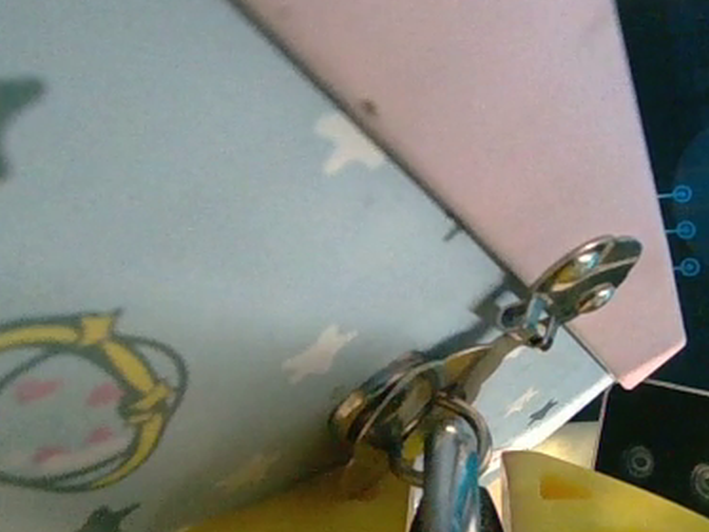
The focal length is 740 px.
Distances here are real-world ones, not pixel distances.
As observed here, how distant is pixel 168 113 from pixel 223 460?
0.039 meters

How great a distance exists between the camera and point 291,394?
66 millimetres

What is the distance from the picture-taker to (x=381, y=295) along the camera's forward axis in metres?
0.061

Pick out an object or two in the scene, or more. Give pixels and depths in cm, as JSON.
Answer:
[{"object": "lilac cartoon-printed tin", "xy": [126, 147], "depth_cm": 4.2}]

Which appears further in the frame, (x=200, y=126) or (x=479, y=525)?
(x=479, y=525)

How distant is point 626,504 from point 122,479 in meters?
0.048

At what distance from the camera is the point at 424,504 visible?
68 millimetres

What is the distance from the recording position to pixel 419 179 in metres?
0.052

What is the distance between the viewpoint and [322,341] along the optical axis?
62mm

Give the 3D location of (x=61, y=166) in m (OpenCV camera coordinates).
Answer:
(-0.015, -0.005, 0.041)

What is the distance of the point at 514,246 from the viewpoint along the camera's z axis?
0.063m

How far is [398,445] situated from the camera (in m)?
0.081

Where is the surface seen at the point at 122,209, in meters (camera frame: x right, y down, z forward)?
(-0.013, -0.003, 0.044)

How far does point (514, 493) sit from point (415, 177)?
0.136 ft

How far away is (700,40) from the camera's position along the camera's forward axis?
70.4 centimetres

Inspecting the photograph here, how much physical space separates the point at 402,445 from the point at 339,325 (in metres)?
0.025

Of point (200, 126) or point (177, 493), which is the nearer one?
point (200, 126)
